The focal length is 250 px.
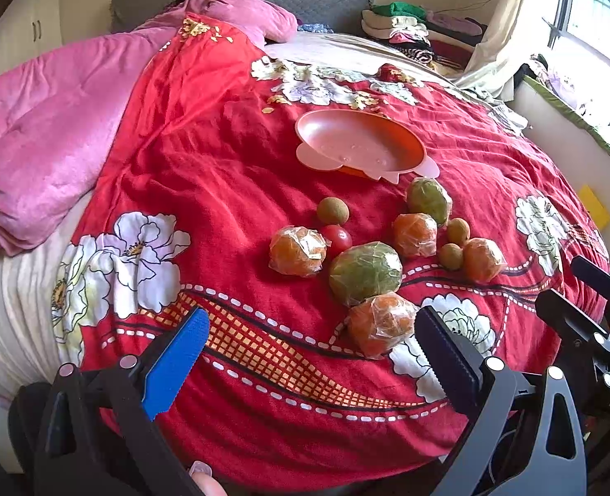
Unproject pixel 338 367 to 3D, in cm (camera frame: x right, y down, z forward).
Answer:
(2.1, 7.5, 14.6)

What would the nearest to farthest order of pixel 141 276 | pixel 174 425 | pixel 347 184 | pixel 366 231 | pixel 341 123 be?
pixel 174 425 → pixel 141 276 → pixel 366 231 → pixel 347 184 → pixel 341 123

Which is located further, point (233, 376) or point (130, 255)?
point (130, 255)

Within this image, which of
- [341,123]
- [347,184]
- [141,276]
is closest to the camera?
[141,276]

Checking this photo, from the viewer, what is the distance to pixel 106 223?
0.184 meters

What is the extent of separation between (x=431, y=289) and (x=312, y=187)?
14.1 cm

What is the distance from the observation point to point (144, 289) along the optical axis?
161 mm

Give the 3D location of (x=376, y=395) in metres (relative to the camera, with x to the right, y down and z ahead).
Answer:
(0.046, 0.095, 0.139)

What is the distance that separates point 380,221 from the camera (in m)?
0.219

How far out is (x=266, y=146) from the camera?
0.258 meters

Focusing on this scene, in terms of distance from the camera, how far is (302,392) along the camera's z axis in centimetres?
13.9

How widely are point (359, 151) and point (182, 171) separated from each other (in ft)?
0.654

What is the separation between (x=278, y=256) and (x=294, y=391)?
8.8 cm

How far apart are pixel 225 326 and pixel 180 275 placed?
0.053 m

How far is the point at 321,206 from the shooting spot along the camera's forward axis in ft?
0.676

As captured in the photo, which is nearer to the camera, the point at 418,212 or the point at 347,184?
the point at 418,212

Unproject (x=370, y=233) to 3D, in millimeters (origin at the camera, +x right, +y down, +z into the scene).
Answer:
(56, -12, 211)

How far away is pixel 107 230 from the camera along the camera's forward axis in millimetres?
179

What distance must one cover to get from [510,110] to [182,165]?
1.880 metres

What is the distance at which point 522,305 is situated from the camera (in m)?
0.180

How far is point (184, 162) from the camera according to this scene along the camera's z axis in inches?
9.37

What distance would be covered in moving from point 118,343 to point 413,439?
215 millimetres

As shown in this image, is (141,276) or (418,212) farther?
(418,212)
